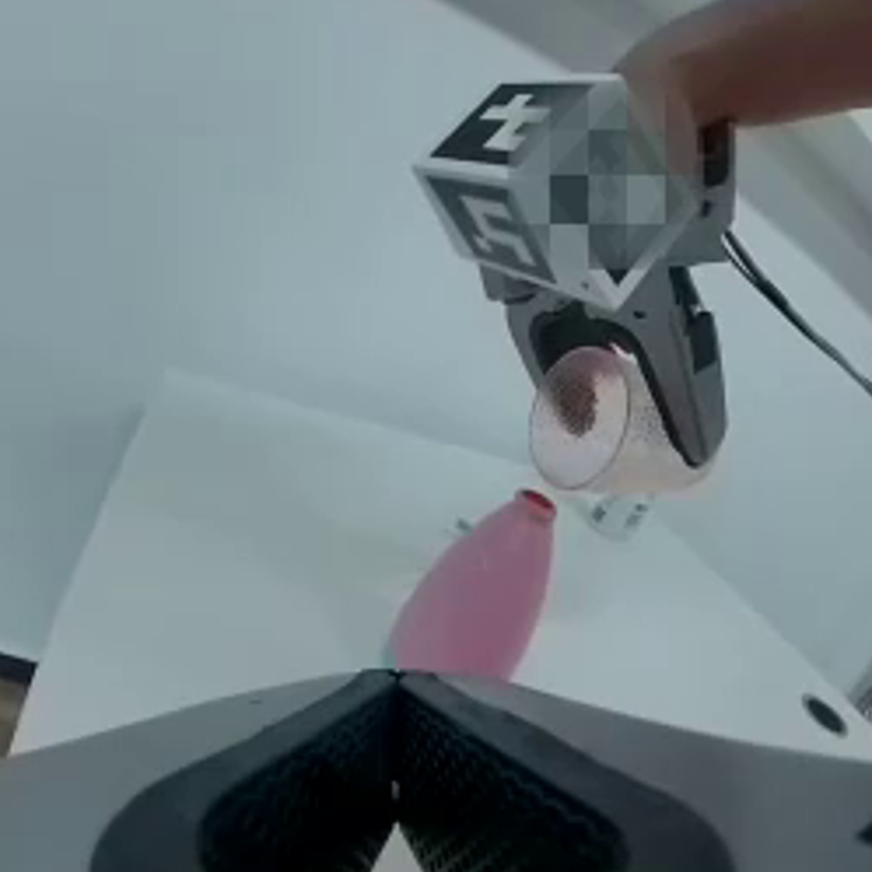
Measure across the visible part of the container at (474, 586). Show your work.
True size ~ 7.1 cm
Edges: (435, 564), (542, 617)
Size in the image = sqrt((542 - 435)**2 + (617 - 564)**2) = 119 px
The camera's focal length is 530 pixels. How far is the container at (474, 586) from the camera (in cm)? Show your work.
Depth = focal length * true size / size in the image = 530 * 7.1 / 119 = 31.6 cm
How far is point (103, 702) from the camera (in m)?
0.224
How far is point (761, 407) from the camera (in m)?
0.958
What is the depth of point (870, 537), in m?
1.295
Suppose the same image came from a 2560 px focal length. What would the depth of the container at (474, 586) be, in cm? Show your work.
Depth = focal length * true size / size in the image = 2560 * 7.1 / 119 = 152.7 cm
